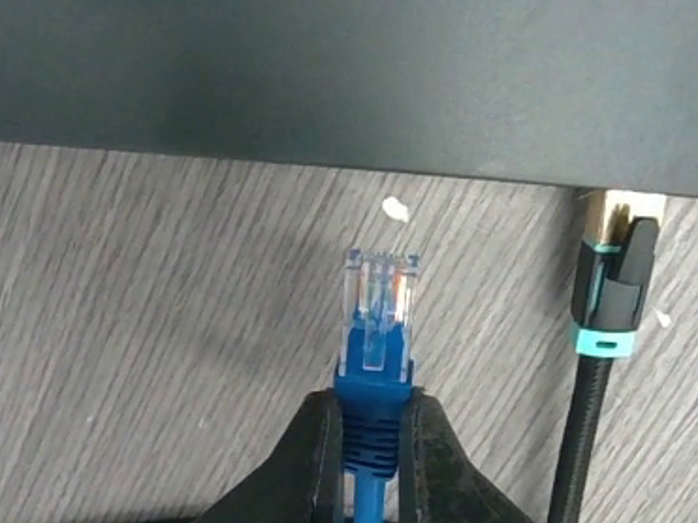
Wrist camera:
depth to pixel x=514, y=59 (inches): 5.0
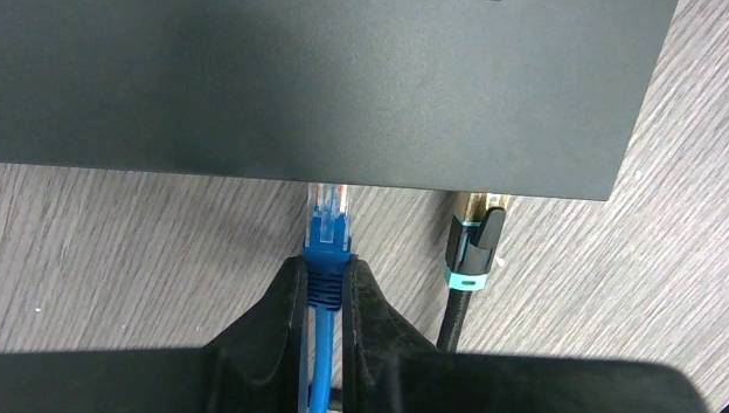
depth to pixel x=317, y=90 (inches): 4.4
